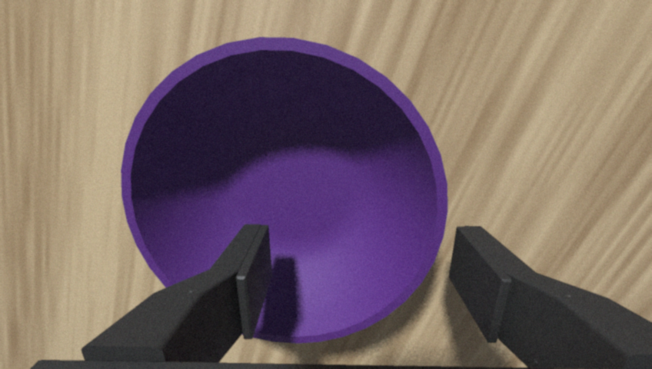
- How far must the end effector move forward until its tips are level with the bowl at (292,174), in centimeters? Return JSON.
- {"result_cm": 1.8}
- Which is nearer to the fingertips of the gripper, the spot at (192,175) or the spot at (58,122)? Return JSON.
- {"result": "spot at (192,175)"}
- The distance from the gripper fingertips to the spot at (52,231) is what, in centimeters? Return JSON.
- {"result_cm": 13.5}
- gripper to the bowl: go left or go right? Return JSON.
- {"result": "left"}
- Report the bowl's offset above or below the gripper's aim line in the gripper frame. Report lengths in centimeters. Return JSON. Positive means up.
- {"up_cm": 2.1}
